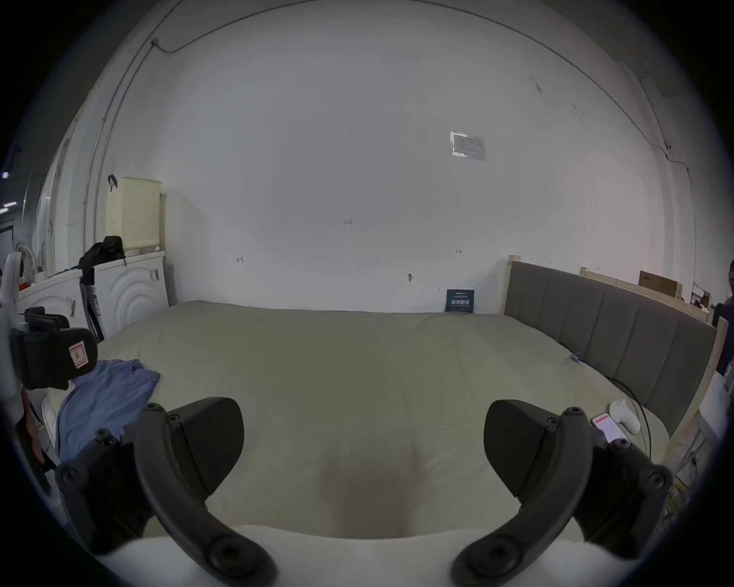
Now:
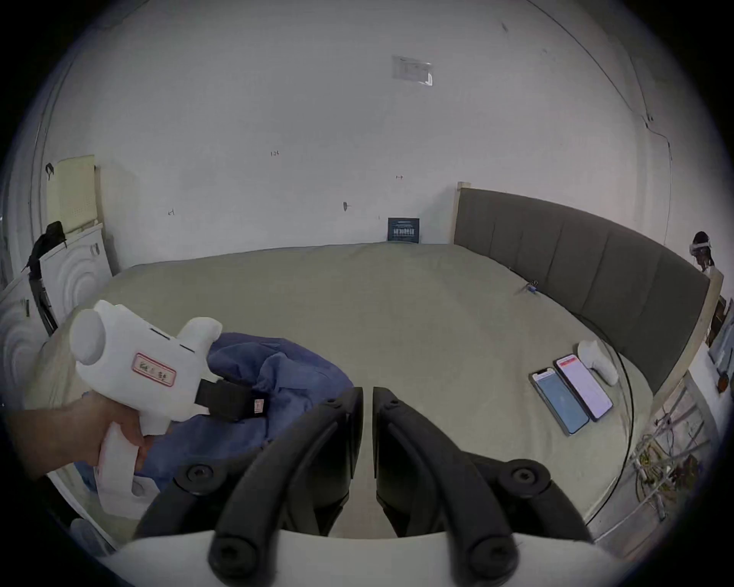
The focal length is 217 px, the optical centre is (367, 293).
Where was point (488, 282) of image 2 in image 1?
[539, 355]
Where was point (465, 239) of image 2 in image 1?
[516, 310]
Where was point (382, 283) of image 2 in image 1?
[454, 357]
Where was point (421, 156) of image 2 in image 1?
[477, 231]
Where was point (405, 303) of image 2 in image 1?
[476, 376]
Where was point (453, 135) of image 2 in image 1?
[505, 210]
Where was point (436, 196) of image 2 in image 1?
[489, 268]
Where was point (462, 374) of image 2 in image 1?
hidden
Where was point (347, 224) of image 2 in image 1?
[410, 294]
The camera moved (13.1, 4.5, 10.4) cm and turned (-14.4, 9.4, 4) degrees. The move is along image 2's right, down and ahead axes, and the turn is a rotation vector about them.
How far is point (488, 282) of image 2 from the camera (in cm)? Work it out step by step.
Same point in image 1: (539, 355)
Lens distortion: too large to triangulate
Depth ≈ 59.5 cm
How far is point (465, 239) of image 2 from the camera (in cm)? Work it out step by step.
Same point in image 1: (516, 310)
Lens distortion: too large to triangulate
Depth ≈ 95.9 cm
